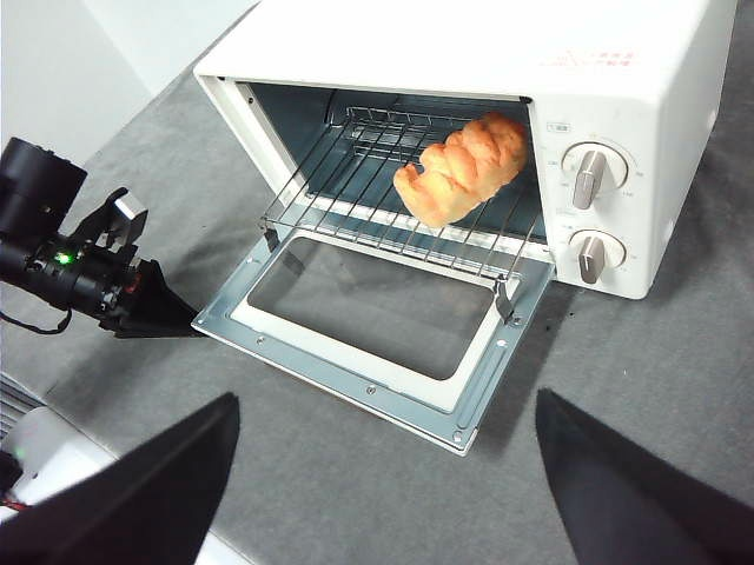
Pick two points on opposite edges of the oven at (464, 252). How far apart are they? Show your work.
Real size ≈ 24.4 cm
Endpoints: (464, 60), (464, 453)
Size in the image = 453 − 60 = 393 px
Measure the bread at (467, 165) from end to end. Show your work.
Real size ≈ 10.3 cm
Endpoints: (408, 209), (522, 126)
Size in the image = √((522 − 408)² + (209 − 126)²) = 141 px
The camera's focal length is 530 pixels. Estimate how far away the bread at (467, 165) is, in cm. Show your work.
Depth = focal length × real size ÷ size in the image = 530 × 10.3 ÷ 141 = 38.7 cm
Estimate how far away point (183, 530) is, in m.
0.096
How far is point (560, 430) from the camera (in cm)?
10.5
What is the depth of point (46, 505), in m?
0.077
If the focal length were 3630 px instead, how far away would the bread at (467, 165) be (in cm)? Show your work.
Depth = focal length × real size ÷ size in the image = 3630 × 10.3 ÷ 141 = 265.2 cm
